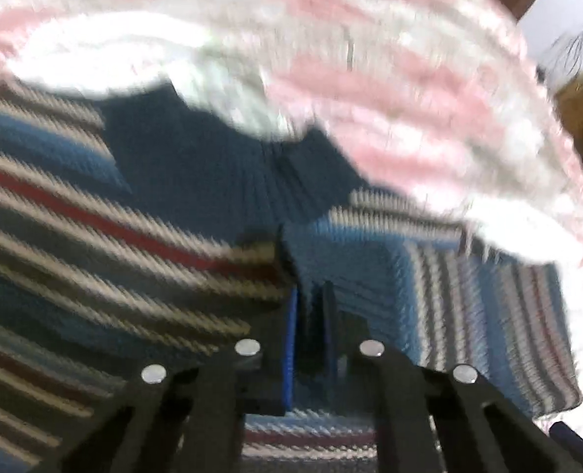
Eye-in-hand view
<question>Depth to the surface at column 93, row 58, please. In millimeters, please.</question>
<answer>172 millimetres.</answer>
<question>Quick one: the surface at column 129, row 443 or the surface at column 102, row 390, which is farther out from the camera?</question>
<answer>The surface at column 102, row 390.</answer>
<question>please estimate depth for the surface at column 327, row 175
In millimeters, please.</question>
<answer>206 millimetres.</answer>
